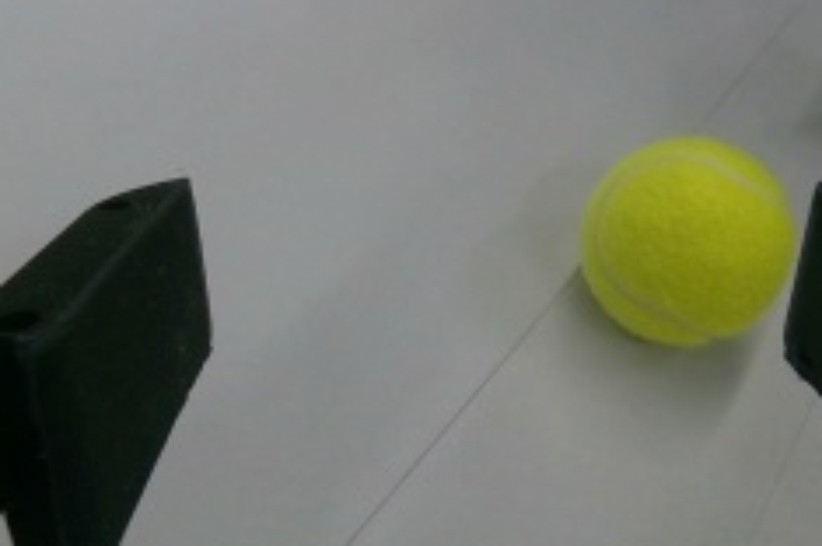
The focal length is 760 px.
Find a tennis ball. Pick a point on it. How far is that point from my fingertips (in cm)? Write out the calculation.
Where the fingertips would meet: at (484, 257), depth ≈ 10.8 cm
Tennis ball: at (683, 229), depth ≈ 21.7 cm
Forward = object depth - fingertip depth = 21.7 - 10.8 = 10.9 cm
Right of the fingertips ≈ 6.2 cm
Down from the fingertips ≈ -1.3 cm
Straight-line distance = √(forward² + right² + down²) = √(10.9² + 6.2² + (-1.3)²) = 12.6 cm
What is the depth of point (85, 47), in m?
0.290
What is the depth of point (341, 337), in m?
0.238
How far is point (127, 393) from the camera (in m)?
0.082
